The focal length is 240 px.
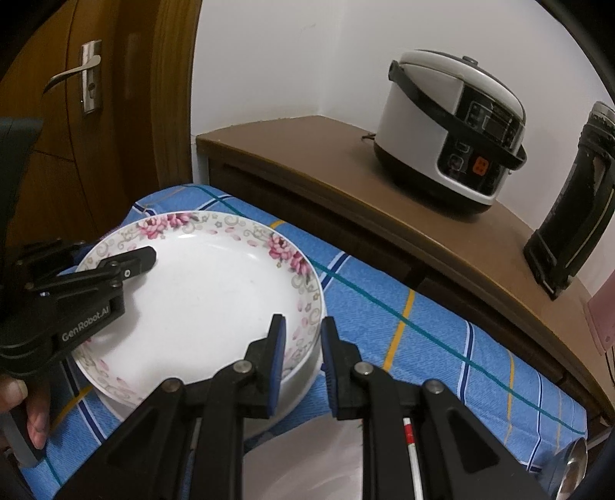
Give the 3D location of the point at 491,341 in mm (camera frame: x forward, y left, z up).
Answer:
(186, -214, -89)

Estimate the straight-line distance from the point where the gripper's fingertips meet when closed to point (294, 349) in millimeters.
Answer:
16

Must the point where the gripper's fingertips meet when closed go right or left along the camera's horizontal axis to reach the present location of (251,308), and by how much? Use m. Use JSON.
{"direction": "left", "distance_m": 0.036}

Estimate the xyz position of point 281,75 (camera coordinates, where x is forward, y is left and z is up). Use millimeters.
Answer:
(372, 41, 386)

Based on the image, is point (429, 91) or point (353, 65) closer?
point (429, 91)

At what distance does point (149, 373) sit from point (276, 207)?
249 mm

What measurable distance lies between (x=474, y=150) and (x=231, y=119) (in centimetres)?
38.4

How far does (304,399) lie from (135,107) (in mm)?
427

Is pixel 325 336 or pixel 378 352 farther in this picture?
pixel 378 352

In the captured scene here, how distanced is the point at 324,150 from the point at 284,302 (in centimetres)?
26.6

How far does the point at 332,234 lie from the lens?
0.919 ft

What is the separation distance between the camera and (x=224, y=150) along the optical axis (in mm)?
302

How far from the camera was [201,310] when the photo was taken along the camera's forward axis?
0.154 meters

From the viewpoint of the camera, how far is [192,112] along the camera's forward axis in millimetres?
276

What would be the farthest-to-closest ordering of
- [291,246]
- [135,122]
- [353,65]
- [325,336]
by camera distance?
[353,65] → [135,122] → [291,246] → [325,336]

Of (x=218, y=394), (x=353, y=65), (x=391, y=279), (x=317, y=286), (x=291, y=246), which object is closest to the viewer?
(x=218, y=394)

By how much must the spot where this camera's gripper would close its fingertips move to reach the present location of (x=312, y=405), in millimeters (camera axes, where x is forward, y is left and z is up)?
(5, -6, -59)

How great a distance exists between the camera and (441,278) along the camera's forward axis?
230 millimetres

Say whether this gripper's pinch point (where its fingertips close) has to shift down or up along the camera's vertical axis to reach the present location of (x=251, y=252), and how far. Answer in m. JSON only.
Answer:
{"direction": "up", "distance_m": 0.044}

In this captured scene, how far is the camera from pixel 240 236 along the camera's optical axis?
0.642 ft

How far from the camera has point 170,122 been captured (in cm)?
25.2

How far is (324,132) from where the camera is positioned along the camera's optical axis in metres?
0.425

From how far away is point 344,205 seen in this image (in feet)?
0.818

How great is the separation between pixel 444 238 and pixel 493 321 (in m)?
0.123

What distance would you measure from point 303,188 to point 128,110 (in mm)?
332

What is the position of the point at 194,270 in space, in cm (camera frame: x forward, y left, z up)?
(17.6, 8.6, -0.7)

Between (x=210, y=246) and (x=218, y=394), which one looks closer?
(x=218, y=394)
